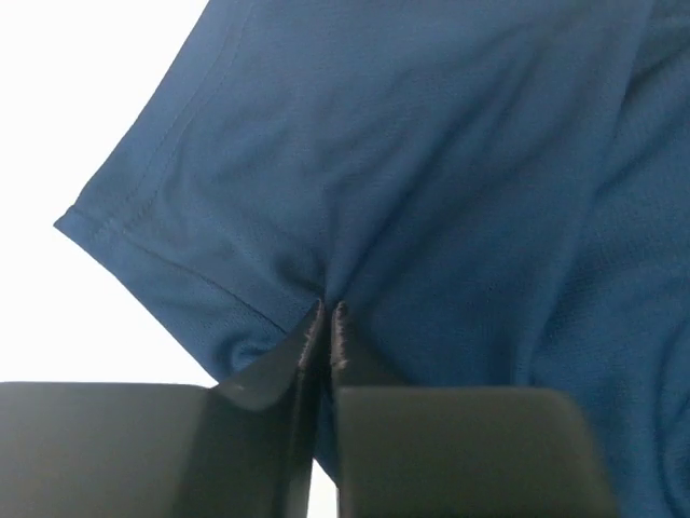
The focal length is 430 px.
How distant is the shorts seen at (431,161) from the point at (593,298), in inches? Use a full sentence. -> A straight line from the point at (593,298) to the shorts seen at (431,161) would be 2.8 inches long.
Compute the depth of the point at (416,237) in camera coordinates. Measure in inches. Use a full sentence. -> From where the picture was taken, the point at (416,237) is about 5.6 inches away.
What distance separates the point at (267,86) from the point at (628,400), in inches? Use a full sentence. -> The actual distance between the point at (267,86) and the point at (628,400) is close to 6.3 inches.
What distance is the point at (95,21) from the camera at, in inches? Use a full sentence. -> The point at (95,21) lies at roughly 5.9 inches from the camera.
What is the distance between the camera and the point at (593,298), in inches? Use a full sentence. -> In this image, the depth of the point at (593,298) is roughly 5.5 inches.
What's the camera depth reading for the point at (621,436), in inches? Use a full sentence. -> Along the camera's viewing axis, the point at (621,436) is 5.6 inches out.
Guess how far the shorts seen at (431,161) is from the lens. Measure in inches. Use a full sentence. -> The camera sees the shorts seen at (431,161) at a depth of 5.5 inches.
Could you estimate how far the point at (628,400) is from the camera, in inches? Use a full sentence. -> Along the camera's viewing axis, the point at (628,400) is 5.5 inches out.
